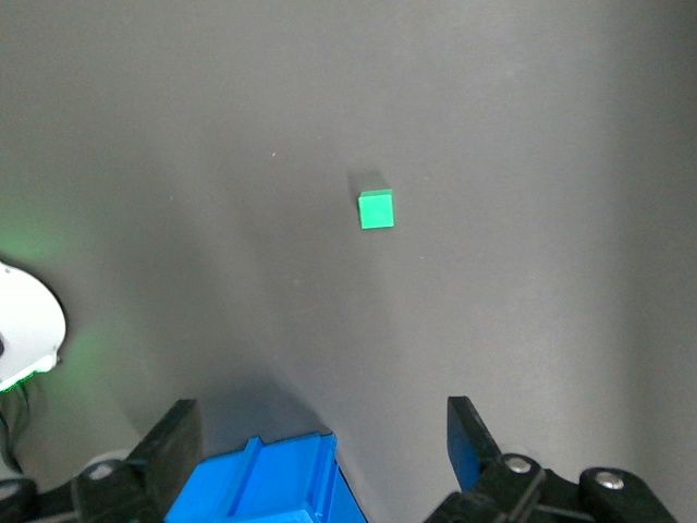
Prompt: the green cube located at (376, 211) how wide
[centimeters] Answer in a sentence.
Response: From the image, the width of the green cube located at (376, 211) is estimated at 3.7 centimeters.

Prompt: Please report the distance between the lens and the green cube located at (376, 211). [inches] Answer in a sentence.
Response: The green cube located at (376, 211) lies at roughly 19.1 inches from the camera.

